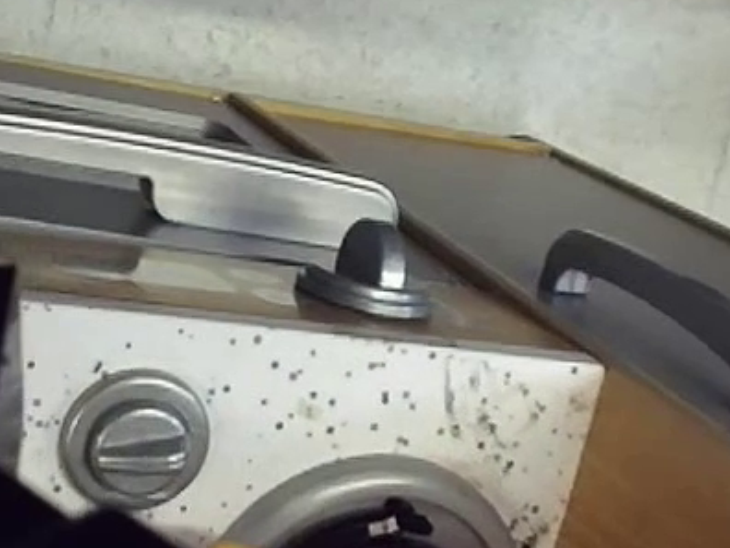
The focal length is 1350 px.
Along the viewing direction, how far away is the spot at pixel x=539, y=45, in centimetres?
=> 115.2 centimetres.
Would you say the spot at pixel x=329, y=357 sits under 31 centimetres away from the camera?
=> No.
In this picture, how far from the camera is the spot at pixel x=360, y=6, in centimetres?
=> 108.6 centimetres.
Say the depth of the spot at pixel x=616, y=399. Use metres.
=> 0.534 metres.
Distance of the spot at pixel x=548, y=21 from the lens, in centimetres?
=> 115.1 centimetres.
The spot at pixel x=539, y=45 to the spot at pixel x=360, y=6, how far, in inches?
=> 6.4 inches.
